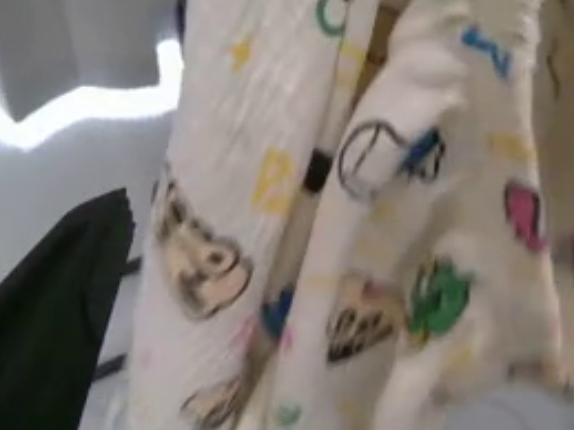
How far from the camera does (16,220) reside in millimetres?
1154

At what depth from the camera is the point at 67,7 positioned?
1076 millimetres

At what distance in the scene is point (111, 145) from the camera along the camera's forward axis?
4.143 feet

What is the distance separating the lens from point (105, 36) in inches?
44.60

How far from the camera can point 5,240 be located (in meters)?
1.131

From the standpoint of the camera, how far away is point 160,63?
1210 mm

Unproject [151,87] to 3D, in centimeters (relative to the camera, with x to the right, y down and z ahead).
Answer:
(-22.4, -21.5, 124.5)

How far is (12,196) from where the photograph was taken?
117.9 cm

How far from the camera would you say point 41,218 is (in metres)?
1.156

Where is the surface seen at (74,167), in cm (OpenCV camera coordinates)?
(-34.9, -7.9, 122.7)

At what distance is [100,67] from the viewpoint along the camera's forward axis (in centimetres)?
117.5

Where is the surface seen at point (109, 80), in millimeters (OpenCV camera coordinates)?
(-284, -218, 1200)
